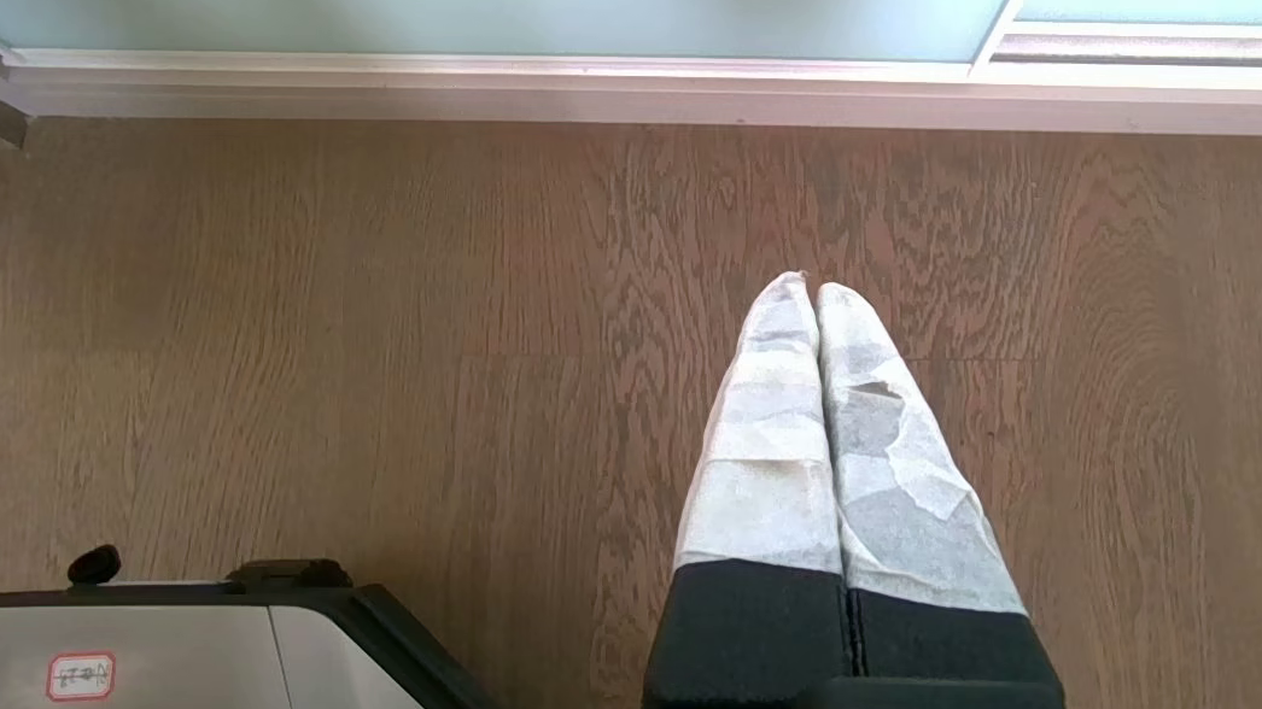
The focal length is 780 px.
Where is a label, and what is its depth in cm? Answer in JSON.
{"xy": [82, 672], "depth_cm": 39.1}
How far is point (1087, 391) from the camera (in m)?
0.682
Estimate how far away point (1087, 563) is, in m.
0.656
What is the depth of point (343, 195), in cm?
71.5
